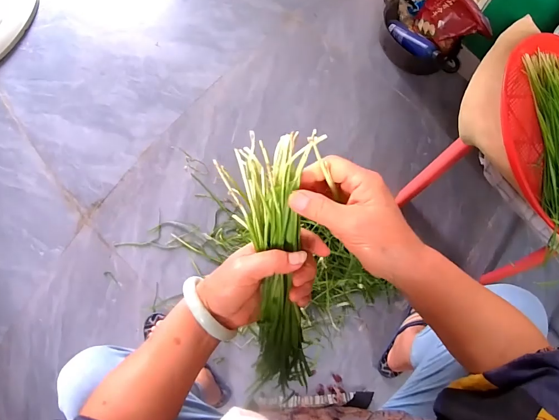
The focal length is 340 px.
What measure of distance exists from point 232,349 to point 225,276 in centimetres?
50.5

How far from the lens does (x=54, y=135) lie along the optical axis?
0.804m

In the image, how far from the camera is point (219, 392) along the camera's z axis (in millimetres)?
671

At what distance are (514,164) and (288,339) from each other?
0.388 meters

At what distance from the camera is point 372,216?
0.901 feet

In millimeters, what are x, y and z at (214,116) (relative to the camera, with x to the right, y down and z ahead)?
(-157, -226, 801)

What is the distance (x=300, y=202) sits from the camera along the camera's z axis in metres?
0.290

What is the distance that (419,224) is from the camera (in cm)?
82.3

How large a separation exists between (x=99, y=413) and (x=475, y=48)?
1.085m

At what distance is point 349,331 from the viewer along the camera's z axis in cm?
73.9

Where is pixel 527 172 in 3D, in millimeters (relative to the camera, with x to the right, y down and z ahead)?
(390, -53, 431)

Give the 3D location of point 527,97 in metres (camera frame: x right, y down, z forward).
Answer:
(0.420, -0.181, 0.437)

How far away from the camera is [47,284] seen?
722 millimetres

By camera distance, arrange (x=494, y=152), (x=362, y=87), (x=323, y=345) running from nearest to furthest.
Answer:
(x=494, y=152) < (x=323, y=345) < (x=362, y=87)

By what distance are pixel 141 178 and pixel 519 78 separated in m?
0.822

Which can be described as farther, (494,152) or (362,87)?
(362,87)

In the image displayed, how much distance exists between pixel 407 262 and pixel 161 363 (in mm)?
238

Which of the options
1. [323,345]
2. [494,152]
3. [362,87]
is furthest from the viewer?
[362,87]

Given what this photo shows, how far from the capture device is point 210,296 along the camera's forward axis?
30.5 cm

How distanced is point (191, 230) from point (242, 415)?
568mm

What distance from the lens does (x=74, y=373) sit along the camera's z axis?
0.315m
